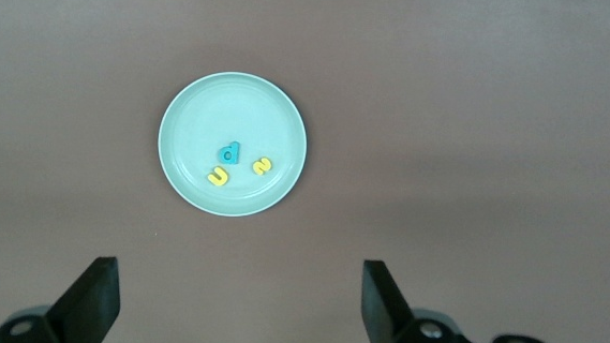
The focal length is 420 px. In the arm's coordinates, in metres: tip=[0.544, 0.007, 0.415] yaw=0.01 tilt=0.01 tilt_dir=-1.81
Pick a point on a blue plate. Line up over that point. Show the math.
Blue plate: at (232, 121)
Where the gripper would land: (261, 125)
Error right in the image ≈ -0.041 m
Error up in the image ≈ 0.004 m
Image right, in the arm's axes = (cos(yaw), sin(yaw)) = (cos(0.01), sin(0.01)) = (1.000, 0.010)
Image up, in the arm's axes = (-sin(yaw), cos(yaw)) = (-0.010, 1.000)
Move = error right * image right + error up * image up = -0.041 * (1.000, 0.010) + 0.004 * (-0.010, 1.000) = (-0.041, 0.004) m
Target = tip + move = (0.544, 0.007) + (-0.041, 0.004) = (0.503, 0.011) m
Distance to move = sqrt((-0.041)^2 + 0.004^2) = 0.041 m
Lined up to begin with (within 0.02 m)? 0.041 >= 0.02, so no
